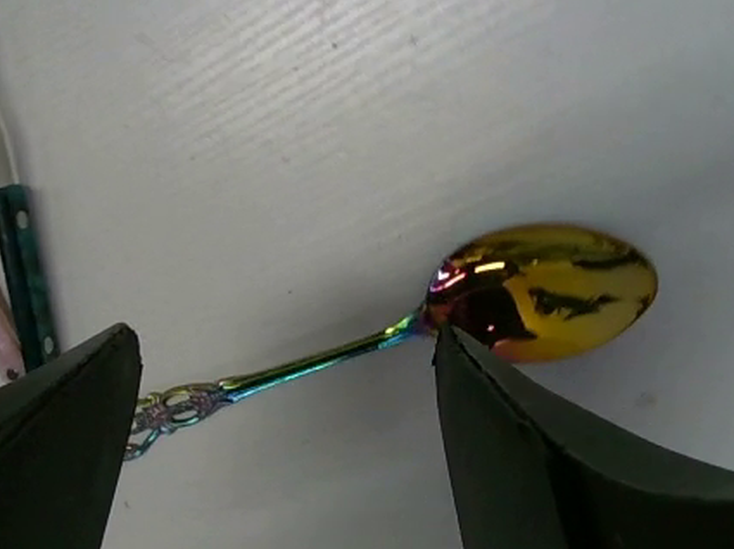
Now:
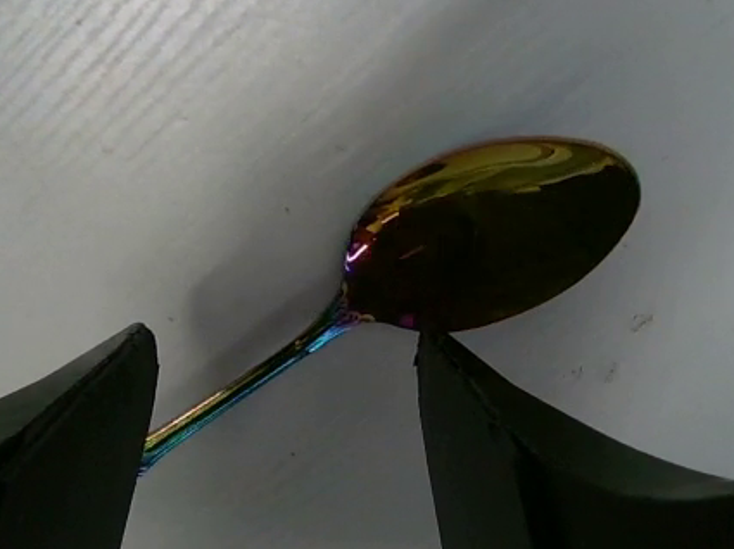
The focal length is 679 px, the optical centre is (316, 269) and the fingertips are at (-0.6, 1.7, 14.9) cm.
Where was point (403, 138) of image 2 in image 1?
[499, 207]
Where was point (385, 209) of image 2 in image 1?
[472, 252]
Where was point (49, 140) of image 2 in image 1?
[248, 141]
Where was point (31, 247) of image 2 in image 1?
[210, 211]
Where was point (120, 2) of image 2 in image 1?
[327, 62]
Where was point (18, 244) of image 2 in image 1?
[201, 206]
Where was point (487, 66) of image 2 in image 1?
[573, 173]
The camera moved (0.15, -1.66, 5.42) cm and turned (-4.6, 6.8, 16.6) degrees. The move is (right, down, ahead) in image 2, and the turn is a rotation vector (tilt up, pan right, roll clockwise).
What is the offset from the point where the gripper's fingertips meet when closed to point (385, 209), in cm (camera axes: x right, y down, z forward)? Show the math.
Match in image 1: (472, 252)
Lens distortion: small
Corrected for the turn = (472, 252) rotated by (4.6, -6.8, -16.6) degrees = (372, 167)
Parallax in y = 167 - 209 = -42 px
Pixels from centre = 167 - 269 = -102 px
Depth = (focal length × move down - pixels from centre × move ahead) / parallax = (679 × (-1.66) - (-102) × 5.42) / (-42) = (-1127.14 - (-552.84)) / (-42) = -574.3 / (-42) = 13.7 cm
Right of the camera = (x - centre x) × depth / focal length = (385 - 316) × 13.7 / 679 = 1.4 cm
Down from the camera = (y - centre y) × depth / focal length = (209 - 269) × 13.7 / 679 = -1.2 cm
From the fingertips = (right, down, depth) - fingertips = (1.4, -1.2, 13.7) - (-0.6, 1.7, 14.9) = (2.0, -2.9, -1.2) cm
Would closing now pinch that exact spot? no
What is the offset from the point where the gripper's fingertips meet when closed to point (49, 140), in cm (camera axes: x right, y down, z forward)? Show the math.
Match in image 1: (248, 141)
Lens distortion: small
Corrected for the turn = (248, 141) rotated by (4.6, -6.8, -16.6) degrees = (121, 119)
Parallax in x = 121 - 49 = 72 px
Pixels from centre = 121 - 316 = -195 px
Depth = (focal length × move right - pixels from centre × move ahead) / parallax = (679 × 0.15 - (-195) × 5.42) / 72 = (101.85 - (-1056.9)) / 72 = 1158.75 / 72 = 16.1 cm
Right of the camera = (x - centre x) × depth / focal length = (49 - 316) × 16.1 / 679 = -6.3 cm
Down from the camera = (y - centre y) × depth / focal length = (140 - 269) × 16.1 / 679 = -3.1 cm
From the fingertips = (right, down, depth) - fingertips = (-6.3, -3.1, 16.1) - (-0.6, 1.7, 14.9) = (-5.7, -4.8, 1.2) cm
Would closing now pinch that exact spot? no
